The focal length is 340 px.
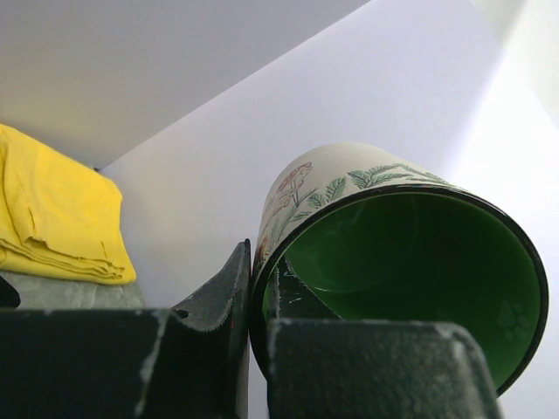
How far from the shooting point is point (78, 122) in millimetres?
647

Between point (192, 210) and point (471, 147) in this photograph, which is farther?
point (192, 210)

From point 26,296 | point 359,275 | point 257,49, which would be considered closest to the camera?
point 359,275

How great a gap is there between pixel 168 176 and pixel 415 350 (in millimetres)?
789

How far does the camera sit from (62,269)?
1.725 feet

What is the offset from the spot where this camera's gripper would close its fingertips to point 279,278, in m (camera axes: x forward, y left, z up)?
(-0.046, -0.006, -0.002)

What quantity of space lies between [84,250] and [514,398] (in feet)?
2.56

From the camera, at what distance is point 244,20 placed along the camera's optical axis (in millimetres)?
620

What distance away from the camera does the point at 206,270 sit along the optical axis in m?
0.72

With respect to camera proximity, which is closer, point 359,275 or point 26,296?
point 359,275

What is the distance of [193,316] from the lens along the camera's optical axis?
73mm

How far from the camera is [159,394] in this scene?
3.4 cm

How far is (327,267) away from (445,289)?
6.5 centimetres

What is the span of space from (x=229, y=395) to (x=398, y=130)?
2.258 ft

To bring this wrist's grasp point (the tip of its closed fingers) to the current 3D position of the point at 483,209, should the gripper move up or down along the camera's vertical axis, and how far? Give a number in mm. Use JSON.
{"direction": "up", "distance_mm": 18}

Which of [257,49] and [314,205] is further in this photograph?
[257,49]

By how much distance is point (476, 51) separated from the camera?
667mm

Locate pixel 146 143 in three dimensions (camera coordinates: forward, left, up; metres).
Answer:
(0.795, 0.308, 0.159)

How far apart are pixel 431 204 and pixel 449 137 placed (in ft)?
1.86

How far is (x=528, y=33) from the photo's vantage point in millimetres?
653

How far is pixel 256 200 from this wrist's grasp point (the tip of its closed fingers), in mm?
571

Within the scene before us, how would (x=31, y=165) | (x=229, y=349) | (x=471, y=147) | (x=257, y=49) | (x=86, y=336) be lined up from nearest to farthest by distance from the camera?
(x=86, y=336) < (x=229, y=349) < (x=31, y=165) < (x=471, y=147) < (x=257, y=49)

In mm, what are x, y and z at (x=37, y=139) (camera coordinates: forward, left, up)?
(633, 452, 136)

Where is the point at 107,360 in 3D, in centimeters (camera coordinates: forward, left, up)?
(3.1, 1.6, -1.4)

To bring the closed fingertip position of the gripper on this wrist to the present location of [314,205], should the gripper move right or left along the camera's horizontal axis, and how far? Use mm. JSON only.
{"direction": "right", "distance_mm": 17}

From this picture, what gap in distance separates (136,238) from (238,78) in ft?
1.39

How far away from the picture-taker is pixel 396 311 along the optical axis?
0.17 metres
